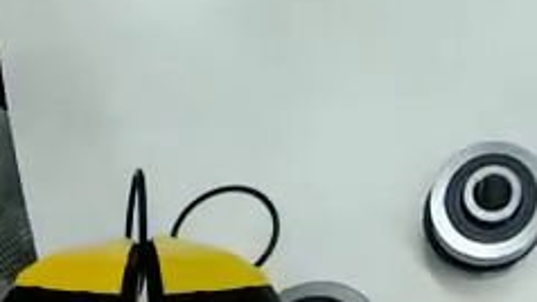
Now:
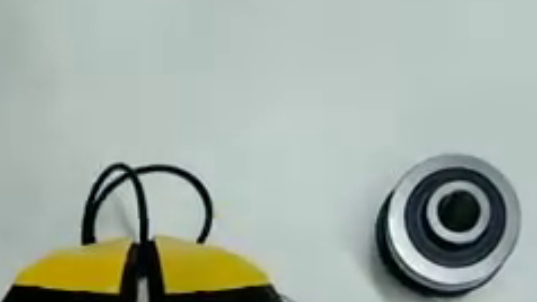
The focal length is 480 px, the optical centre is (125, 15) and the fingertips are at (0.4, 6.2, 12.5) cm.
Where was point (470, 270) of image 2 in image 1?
[506, 245]
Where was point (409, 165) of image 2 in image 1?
[447, 156]
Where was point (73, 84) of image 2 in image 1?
[143, 123]
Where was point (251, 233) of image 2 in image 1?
[308, 235]
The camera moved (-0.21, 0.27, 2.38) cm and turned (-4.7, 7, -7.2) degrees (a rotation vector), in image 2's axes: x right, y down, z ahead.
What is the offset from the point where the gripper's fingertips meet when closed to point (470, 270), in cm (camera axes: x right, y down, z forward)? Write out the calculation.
Same point in image 1: (506, 245)
Lens distortion: large, but it mostly cancels out here
Corrected for the turn = (506, 245) rotated by (4.7, -7, 7.2) degrees = (382, 220)
Parallax in x = 382 − 470 = -88 px
Pixels from centre = 382 − 125 = 257 px
Depth = (focal length × move right − pixels from centre × move ahead) ÷ parallax = (480 × (-0.21) − 257 × 2.38) ÷ (-88) = (-100.8 − 611.66) ÷ (-88) = -712.46 ÷ (-88) = 8.1 cm
Right of the camera ≈ 8.3 cm
Down from the camera ≈ 6.2 cm
From the fingertips = (right, down, depth) − fingertips = (8.3, 6.2, 8.1) − (0.4, 6.2, 12.5) = (7.9, 0.0, -4.4) cm
Is that point where the fingertips would close? no
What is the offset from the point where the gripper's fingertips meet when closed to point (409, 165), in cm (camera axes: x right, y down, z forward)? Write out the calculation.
Same point in image 1: (447, 156)
Lens distortion: too large to triangulate
Estimated depth ≈ 13.3 cm
Right of the camera ≈ 9.4 cm
Down from the camera ≈ 5.0 cm
From the fingertips = (right, down, depth) − fingertips = (9.4, 5.0, 13.3) − (0.4, 6.2, 12.5) = (9.0, -1.2, 0.8) cm
Is that point where the fingertips would close? no
